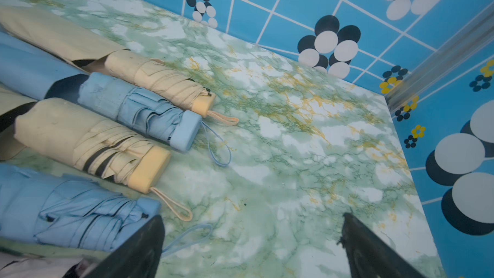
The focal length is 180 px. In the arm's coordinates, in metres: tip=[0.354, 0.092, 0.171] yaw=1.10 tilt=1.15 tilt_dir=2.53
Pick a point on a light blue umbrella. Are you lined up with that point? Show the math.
Light blue umbrella: pixel (69, 209)
Spot straight below the gripper: (208, 252)
Gap right in the picture ≈ -0.137 m
Gap up in the picture ≈ 0.025 m
Picture right, in the arm's axes = (cos(yaw), sin(yaw)) = (cos(1.10), sin(1.10)) = (0.454, 0.891)
Picture up, in the arm's axes = (-sin(yaw), cos(yaw)) = (-0.891, 0.454)
Move = gap right × picture right + gap up × picture up = -0.137 × (0.454, 0.891) + 0.025 × (-0.891, 0.454) = (-0.084, -0.111) m
New position = tip + move = (0.354, 0.092) + (-0.084, -0.111) = (0.270, -0.019) m
Length of the move = √((-0.084)² + (-0.111)²) = 0.139 m
Lined up (within 0.02 m)? 0.139 ≥ 0.02, so no
